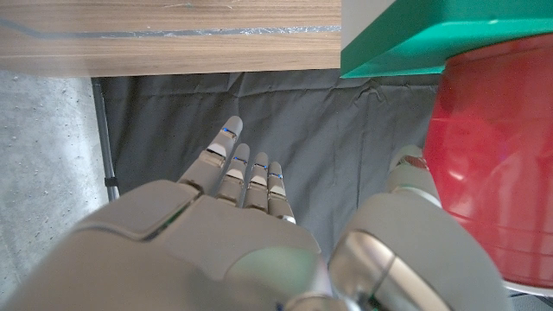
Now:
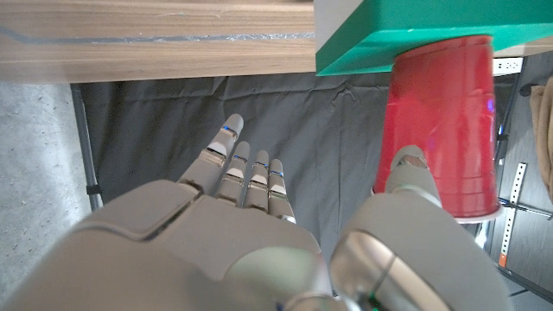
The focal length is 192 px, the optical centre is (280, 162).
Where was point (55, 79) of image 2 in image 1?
[78, 73]
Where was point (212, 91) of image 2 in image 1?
[227, 87]
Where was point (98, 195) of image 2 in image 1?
[115, 187]
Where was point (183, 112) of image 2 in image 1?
[198, 109]
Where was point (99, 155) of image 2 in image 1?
[117, 148]
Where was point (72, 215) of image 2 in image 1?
[91, 205]
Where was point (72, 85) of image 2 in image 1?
[92, 79]
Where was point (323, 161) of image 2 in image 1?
[341, 165]
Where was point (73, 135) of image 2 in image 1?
[93, 128]
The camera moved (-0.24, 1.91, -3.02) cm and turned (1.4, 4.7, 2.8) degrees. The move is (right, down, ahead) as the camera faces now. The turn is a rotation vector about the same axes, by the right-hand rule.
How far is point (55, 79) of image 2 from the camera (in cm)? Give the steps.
Match in image 1: (78, 73)
Lens distortion: small, but non-square pixels can throw off triangulation
Estimated depth ≈ 42.9 cm
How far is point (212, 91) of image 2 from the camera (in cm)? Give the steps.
Match in image 1: (227, 87)
Lens distortion: small, but non-square pixels can throw off triangulation
Estimated depth ≈ 54.9 cm
